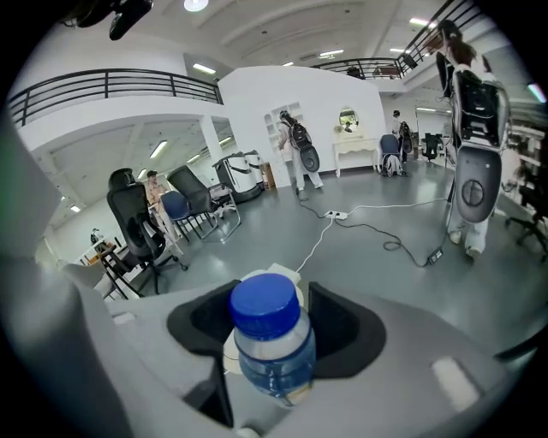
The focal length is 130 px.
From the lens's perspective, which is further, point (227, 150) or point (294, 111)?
point (227, 150)

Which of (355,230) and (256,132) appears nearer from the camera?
(355,230)

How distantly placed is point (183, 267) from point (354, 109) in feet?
14.149

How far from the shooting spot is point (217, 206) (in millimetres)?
1492

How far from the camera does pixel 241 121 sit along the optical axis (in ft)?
10.416

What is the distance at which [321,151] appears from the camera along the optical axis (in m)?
2.957

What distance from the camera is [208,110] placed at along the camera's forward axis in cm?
261.8

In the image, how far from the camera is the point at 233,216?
2306 mm

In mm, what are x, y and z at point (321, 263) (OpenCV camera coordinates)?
(337, 319, 858)

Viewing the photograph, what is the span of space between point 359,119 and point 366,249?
3212 mm

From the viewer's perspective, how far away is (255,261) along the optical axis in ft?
3.573

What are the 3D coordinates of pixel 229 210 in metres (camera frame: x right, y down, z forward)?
(-0.963, -0.174, 2.691)

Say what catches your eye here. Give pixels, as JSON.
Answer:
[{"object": "bin", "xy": [280, 273]}, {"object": "bottle", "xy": [270, 341]}]

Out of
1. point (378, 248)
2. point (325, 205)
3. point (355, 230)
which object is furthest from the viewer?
point (325, 205)

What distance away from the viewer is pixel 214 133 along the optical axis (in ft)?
9.392

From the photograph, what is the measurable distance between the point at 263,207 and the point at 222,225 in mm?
766

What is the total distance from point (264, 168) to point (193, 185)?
6.978ft

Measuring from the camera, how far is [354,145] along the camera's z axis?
2.304 m
